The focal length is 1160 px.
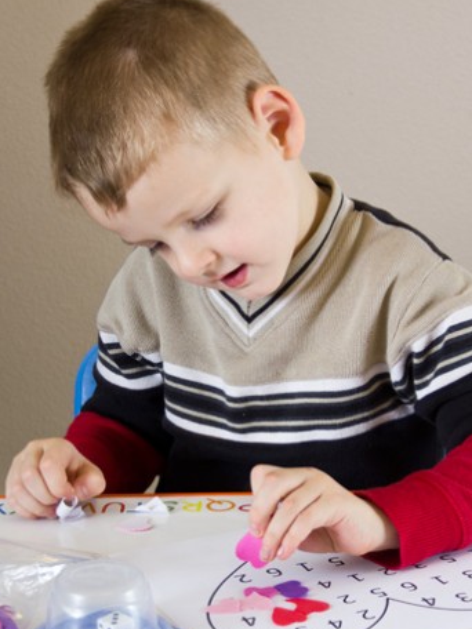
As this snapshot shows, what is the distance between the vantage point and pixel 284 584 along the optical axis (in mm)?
695

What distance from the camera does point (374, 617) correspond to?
2.10 ft

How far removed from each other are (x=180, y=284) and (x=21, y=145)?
0.72 meters

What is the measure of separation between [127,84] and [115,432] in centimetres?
39

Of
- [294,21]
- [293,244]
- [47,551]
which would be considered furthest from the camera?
[294,21]

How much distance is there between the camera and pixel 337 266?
0.96 meters

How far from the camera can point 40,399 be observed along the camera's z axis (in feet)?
5.80

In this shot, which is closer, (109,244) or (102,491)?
(102,491)

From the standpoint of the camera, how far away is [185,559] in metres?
0.75

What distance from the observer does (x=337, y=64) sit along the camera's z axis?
1670 millimetres

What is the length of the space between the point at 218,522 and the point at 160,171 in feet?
0.83

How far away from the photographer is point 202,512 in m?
0.85

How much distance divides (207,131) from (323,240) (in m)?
0.19

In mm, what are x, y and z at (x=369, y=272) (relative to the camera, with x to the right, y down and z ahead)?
(108, -34, 937)

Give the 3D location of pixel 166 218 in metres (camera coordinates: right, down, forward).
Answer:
(-0.05, -0.07, 0.79)

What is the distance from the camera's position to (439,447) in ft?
3.41

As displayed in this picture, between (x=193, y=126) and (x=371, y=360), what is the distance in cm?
27

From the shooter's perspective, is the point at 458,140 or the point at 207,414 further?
the point at 458,140

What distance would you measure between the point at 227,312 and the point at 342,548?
1.06 ft

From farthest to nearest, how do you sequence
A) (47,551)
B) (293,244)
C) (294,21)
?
(294,21), (293,244), (47,551)

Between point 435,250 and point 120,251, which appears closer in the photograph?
point 435,250

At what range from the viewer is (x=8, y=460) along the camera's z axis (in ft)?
5.88

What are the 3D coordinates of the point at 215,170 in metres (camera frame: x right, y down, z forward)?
(-0.01, -0.10, 0.80)
